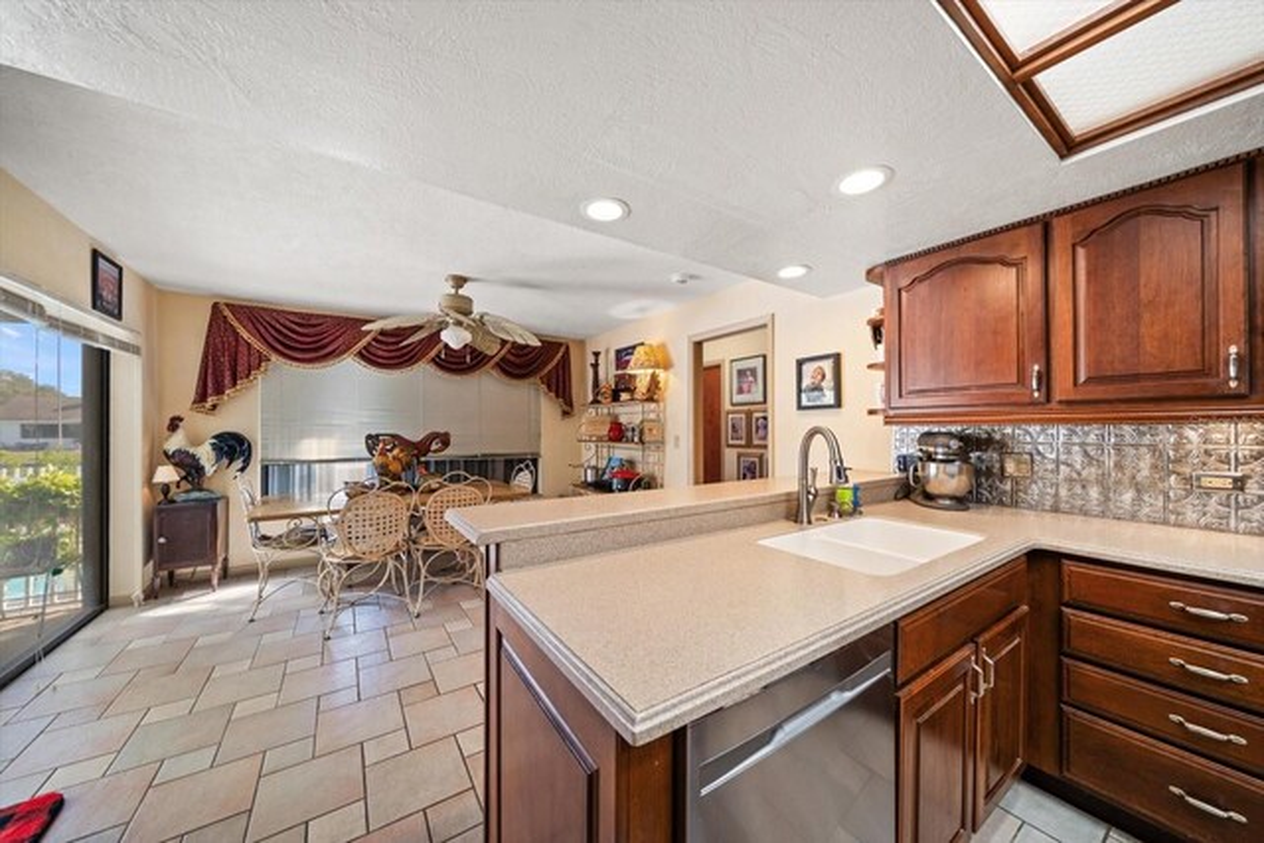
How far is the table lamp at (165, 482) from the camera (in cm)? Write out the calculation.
Opposite edges: (165, 462), (165, 501)
True size ≈ 28.2 cm
Size in the image = 501 - 462 = 39 px
Focal length ≈ 450 px
Distance = focal length × true size / size in the image = 450 × 28.2 / 39 = 325.4 cm
